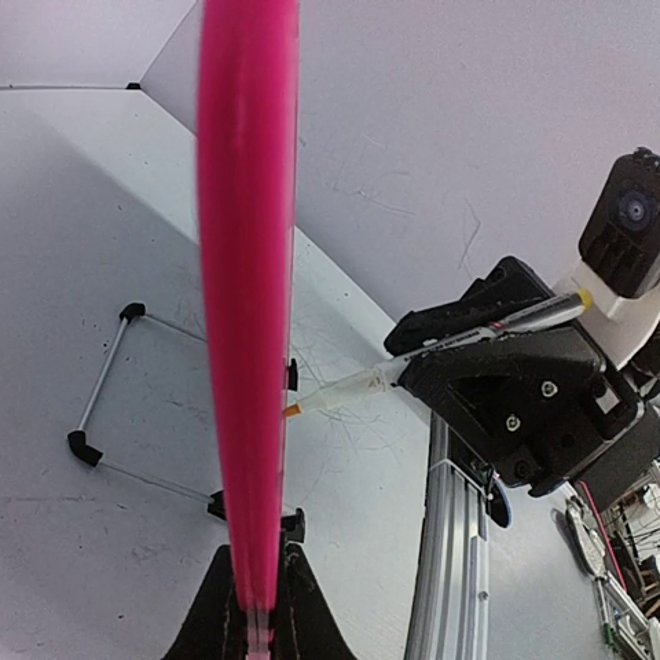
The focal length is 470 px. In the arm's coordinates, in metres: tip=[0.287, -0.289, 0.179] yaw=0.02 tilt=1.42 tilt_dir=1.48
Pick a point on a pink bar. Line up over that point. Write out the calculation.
Pink bar: pixel (249, 35)
Where the gripper would land: (57, 655)
Gap right in the image ≈ -0.057 m (as if seen from straight overhead; perspective puts the point's pixel right of the landing spot)
Gap up in the image ≈ -0.007 m (as if seen from straight overhead; perspective puts the point's pixel above the landing spot)
Image right, in the arm's axes = (cos(yaw), sin(yaw)) = (cos(0.02), sin(0.02)) = (1.000, 0.020)
Image up, in the arm's axes = (-sin(yaw), cos(yaw)) = (-0.020, 1.000)
Move = gap right * image right + gap up * image up = -0.057 * (1.000, 0.020) + (-0.007) * (-0.020, 1.000) = (-0.057, -0.008) m
Target = tip + move = (0.287, -0.289) + (-0.057, -0.008) = (0.230, -0.297) m
Distance to move = sqrt((-0.057)^2 + (-0.008)^2) = 0.058 m
Lined up to begin with (within 0.02 m)? 0.058 >= 0.02, so no
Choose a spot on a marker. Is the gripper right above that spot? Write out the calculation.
Marker: pixel (552, 312)
Where the gripper would land: (57, 655)
Gap right in the image ≈ 0.092 m
Gap up in the image ≈ 0.089 m
Image right, in the arm's axes = (cos(yaw), sin(yaw)) = (cos(0.02), sin(0.02)) = (1.000, 0.020)
Image up, in the arm's axes = (-sin(yaw), cos(yaw)) = (-0.020, 1.000)
Move = gap right * image right + gap up * image up = 0.092 * (1.000, 0.020) + 0.089 * (-0.020, 1.000) = (0.090, 0.091) m
Target = tip + move = (0.287, -0.289) + (0.090, 0.091) = (0.377, -0.198) m
Distance to move = sqrt(0.090^2 + 0.091^2) = 0.128 m
Lined up (within 0.02 m)? 0.128 >= 0.02, so no
